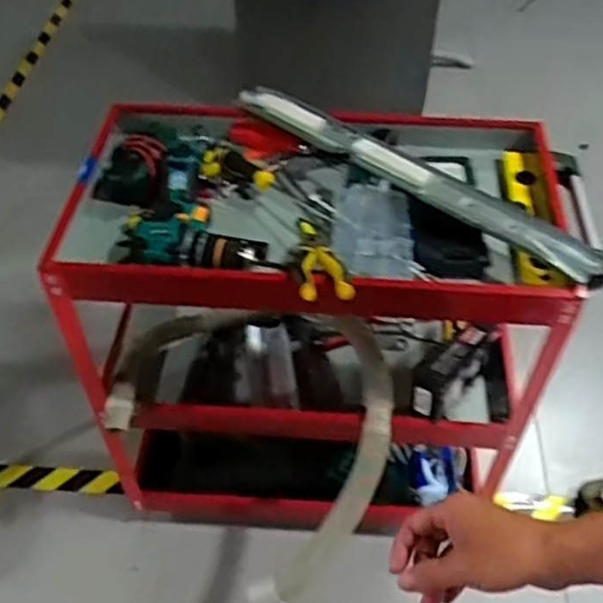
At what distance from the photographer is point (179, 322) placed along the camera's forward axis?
3.847ft

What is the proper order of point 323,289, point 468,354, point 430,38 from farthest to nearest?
point 430,38, point 468,354, point 323,289

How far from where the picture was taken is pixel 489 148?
1.036 metres

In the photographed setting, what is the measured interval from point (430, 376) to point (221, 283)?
1.219ft

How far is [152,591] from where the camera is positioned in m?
1.269

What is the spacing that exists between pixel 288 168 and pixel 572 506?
88.8cm

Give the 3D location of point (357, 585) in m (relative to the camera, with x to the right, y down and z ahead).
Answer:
(0.103, 0.518, 1.287)

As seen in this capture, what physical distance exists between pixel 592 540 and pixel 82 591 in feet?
3.489

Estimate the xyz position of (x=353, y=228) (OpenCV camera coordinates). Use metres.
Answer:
(0.068, -0.096, 0.923)

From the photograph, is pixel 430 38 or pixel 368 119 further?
pixel 430 38

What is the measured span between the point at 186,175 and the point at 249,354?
0.361 meters

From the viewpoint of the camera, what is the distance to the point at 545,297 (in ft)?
2.650

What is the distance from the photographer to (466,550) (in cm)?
48.0

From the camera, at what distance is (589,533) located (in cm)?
44.1

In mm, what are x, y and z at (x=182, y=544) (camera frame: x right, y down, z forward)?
(-221, 452, 1317)

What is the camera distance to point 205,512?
4.295 ft

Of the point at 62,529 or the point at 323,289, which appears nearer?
the point at 323,289

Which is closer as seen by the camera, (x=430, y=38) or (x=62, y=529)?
(x=62, y=529)

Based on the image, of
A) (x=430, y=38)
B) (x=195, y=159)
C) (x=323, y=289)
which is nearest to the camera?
(x=323, y=289)

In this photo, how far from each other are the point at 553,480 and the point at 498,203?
0.730 meters

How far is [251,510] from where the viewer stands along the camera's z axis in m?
1.306

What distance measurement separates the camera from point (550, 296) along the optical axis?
2.647 ft

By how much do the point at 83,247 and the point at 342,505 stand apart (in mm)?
665
